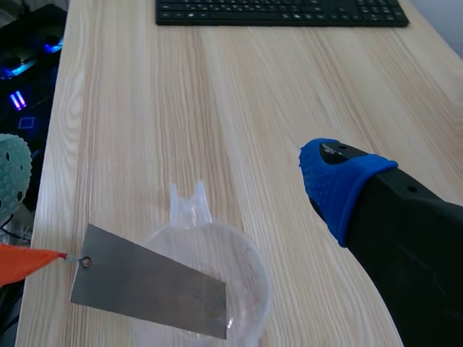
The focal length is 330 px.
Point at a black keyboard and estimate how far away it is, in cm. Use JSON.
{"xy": [281, 2], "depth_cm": 54.6}
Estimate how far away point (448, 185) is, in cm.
36.6
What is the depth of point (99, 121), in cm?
39.6
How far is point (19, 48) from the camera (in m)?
0.833
